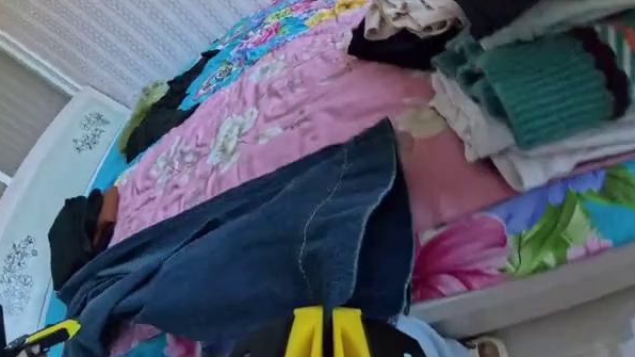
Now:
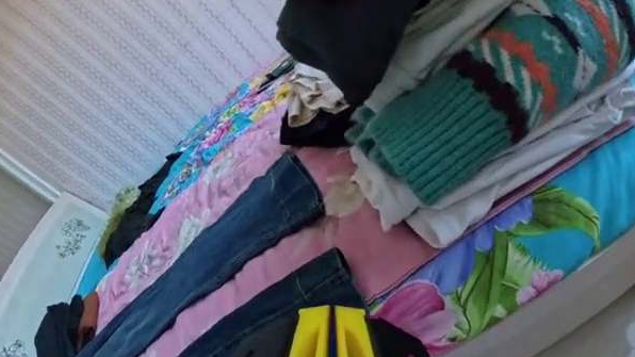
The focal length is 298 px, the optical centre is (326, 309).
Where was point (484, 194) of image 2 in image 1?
[569, 155]
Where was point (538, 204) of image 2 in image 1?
[609, 178]
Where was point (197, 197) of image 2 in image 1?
[241, 96]
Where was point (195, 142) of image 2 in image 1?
[236, 41]
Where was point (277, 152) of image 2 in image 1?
[341, 61]
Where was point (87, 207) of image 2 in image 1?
[109, 101]
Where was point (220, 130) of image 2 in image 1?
[266, 31]
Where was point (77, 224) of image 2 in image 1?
[96, 118]
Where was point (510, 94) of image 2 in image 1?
[623, 81]
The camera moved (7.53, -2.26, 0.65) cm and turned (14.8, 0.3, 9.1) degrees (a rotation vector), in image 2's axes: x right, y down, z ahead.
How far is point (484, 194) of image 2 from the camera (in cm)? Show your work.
Match in image 1: (569, 155)
Lens distortion: too large to triangulate
Estimated depth ≈ 26.4 cm
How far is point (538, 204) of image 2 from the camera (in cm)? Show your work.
Match in image 1: (609, 178)
Lens distortion: too large to triangulate
Estimated depth ≈ 26.8 cm
